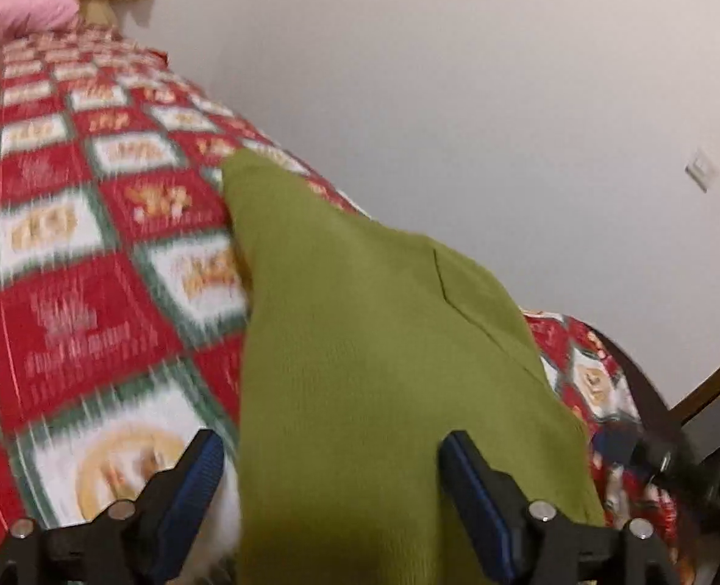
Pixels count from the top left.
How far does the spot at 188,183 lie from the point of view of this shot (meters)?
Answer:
0.279
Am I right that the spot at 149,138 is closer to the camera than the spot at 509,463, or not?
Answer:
Nope
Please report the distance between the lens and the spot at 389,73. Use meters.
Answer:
1.130
